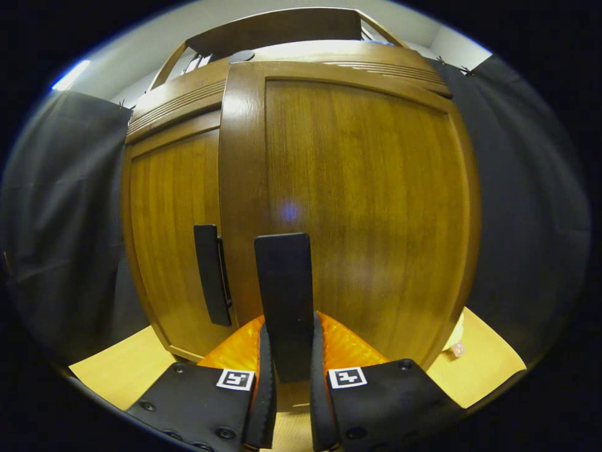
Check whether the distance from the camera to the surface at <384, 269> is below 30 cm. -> Yes
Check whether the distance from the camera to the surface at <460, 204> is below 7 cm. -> No
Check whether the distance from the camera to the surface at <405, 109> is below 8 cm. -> No
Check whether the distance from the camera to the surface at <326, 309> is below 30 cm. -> Yes
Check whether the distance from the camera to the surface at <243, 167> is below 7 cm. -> No
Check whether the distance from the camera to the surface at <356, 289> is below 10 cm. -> No
